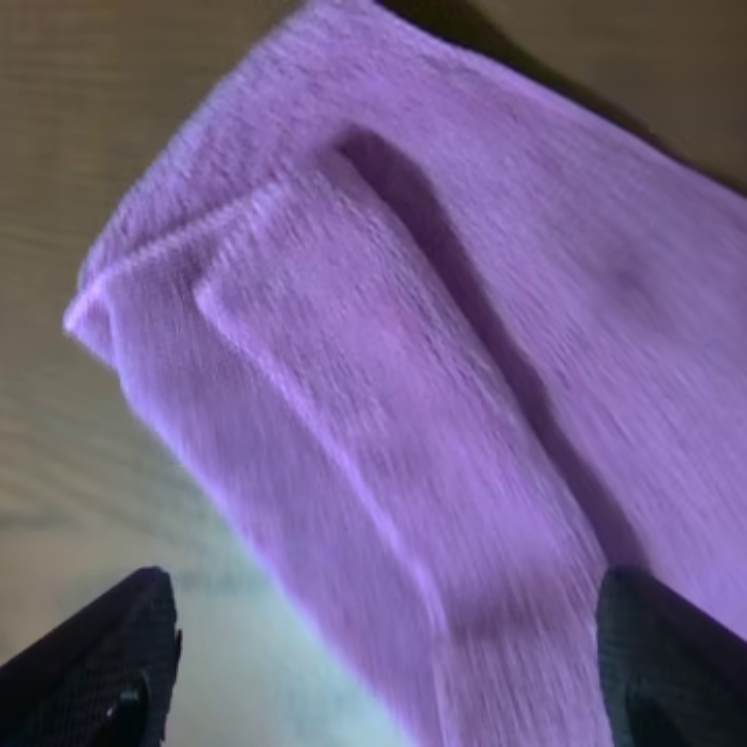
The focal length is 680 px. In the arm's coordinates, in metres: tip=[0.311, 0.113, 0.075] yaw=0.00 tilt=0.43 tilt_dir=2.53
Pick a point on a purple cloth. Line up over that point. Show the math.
Purple cloth: pixel (501, 366)
Spot straight below the gripper: (492, 451)
Gap right in the picture: about 0.000 m
Gap up in the picture: about 0.021 m
Picture right, in the arm's axes = (cos(yaw), sin(yaw)) = (cos(0.00), sin(0.00)) = (1.000, 0.000)
Picture up, in the arm's axes = (-sin(yaw), cos(yaw)) = (0.000, 1.000)
Move = gap right * picture right + gap up * picture up = 0.000 * (1.000, 0.000) + 0.021 * (0.000, 1.000) = (0.000, 0.021) m
Goal = tip + move = (0.311, 0.113) + (0.000, 0.021) = (0.311, 0.134) m
Distance to move = sqrt(0.000^2 + 0.021^2) = 0.021 m
Lined up already (within 0.02 m)? 0.021 >= 0.02, so no
